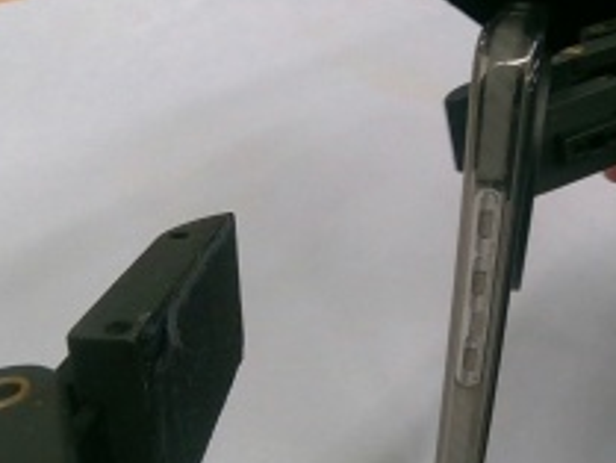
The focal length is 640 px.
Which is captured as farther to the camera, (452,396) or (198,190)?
(198,190)

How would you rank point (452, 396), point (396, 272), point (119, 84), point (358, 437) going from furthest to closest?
point (119, 84), point (396, 272), point (358, 437), point (452, 396)

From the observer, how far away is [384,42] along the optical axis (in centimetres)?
45.5

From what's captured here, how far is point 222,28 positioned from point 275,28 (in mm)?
37

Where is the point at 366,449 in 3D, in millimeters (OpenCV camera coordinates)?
(24, 88, 254)

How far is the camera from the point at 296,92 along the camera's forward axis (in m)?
0.39

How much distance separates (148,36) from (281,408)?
0.24m

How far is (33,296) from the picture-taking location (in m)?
0.26

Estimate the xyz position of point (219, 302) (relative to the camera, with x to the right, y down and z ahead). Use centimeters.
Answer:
(-1.3, 1.0, 9.4)

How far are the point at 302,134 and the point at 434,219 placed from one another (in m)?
0.09

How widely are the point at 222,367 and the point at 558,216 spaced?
33.0cm

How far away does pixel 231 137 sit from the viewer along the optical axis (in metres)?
0.35

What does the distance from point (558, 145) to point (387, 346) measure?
0.15 meters

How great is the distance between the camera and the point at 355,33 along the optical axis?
1.484 ft

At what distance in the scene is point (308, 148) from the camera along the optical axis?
363 mm

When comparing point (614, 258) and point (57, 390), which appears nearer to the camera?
point (57, 390)

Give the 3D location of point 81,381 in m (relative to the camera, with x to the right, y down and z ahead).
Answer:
(-0.025, 0.017, 0.072)

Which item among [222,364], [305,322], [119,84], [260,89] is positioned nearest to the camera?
[222,364]

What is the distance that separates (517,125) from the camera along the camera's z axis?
106mm

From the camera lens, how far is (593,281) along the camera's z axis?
0.35 m

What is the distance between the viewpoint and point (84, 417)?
71 millimetres

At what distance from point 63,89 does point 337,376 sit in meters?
0.20

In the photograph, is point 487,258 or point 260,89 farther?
point 260,89
